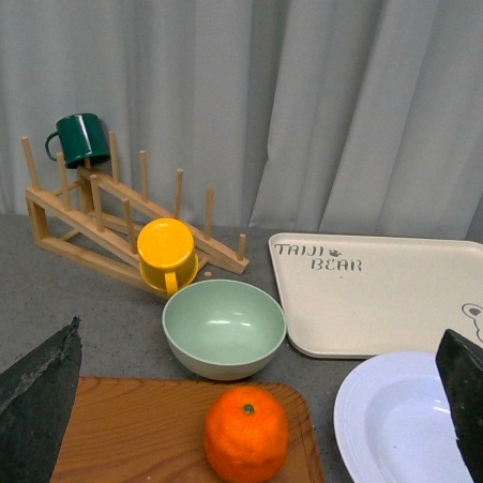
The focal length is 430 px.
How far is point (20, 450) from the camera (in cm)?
7.4
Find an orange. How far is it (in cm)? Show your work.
Location: (245, 423)
Opposite edges: (205, 435), (288, 435)
Size in pixels = 288 − 205 = 83 px
Actual size ≈ 6.7 cm
Distance from the camera = focal length × actual size / size in pixels = 430 × 6.7 / 83 = 34.7 cm
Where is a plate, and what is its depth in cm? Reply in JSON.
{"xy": [395, 438], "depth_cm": 41.4}
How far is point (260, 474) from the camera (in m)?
0.334
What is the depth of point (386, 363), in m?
0.460
